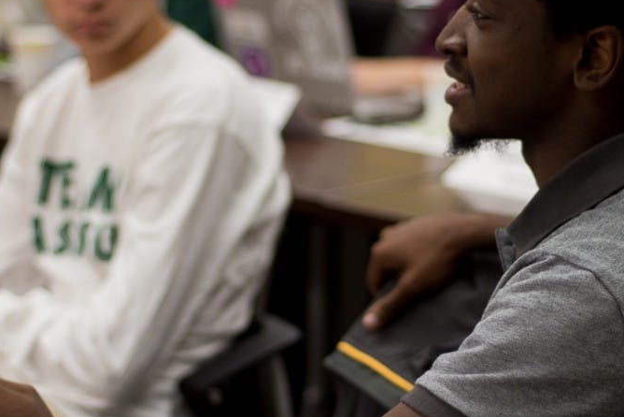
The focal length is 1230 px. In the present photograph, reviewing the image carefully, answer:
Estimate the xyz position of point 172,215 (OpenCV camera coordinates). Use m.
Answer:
(-0.18, 0.01, 1.59)

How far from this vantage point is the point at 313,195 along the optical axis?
2016 millimetres

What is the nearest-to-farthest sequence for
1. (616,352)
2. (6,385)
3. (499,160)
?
(616,352)
(6,385)
(499,160)

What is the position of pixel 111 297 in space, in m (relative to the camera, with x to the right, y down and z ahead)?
(-0.26, 0.11, 1.56)

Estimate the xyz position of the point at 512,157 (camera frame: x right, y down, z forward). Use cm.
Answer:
(34, -9, 209)

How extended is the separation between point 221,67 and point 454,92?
2.37ft

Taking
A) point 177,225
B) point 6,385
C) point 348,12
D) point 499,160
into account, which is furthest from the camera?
point 348,12

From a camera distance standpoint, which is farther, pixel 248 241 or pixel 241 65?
pixel 241 65

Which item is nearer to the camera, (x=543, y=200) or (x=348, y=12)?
(x=543, y=200)

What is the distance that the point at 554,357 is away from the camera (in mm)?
884

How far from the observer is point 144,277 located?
1555 mm

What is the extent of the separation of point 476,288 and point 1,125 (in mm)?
1485

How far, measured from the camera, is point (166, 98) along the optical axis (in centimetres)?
168

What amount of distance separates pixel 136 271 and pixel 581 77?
0.75m

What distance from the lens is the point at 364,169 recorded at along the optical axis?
86.5 inches

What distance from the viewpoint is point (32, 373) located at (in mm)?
1611

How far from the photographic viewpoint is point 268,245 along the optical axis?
5.71 ft

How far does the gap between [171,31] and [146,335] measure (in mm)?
489

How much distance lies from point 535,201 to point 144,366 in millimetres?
716

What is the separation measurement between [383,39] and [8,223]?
1602mm

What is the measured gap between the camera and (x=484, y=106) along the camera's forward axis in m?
1.02

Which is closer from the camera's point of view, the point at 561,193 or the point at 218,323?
the point at 561,193

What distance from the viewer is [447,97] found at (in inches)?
42.2
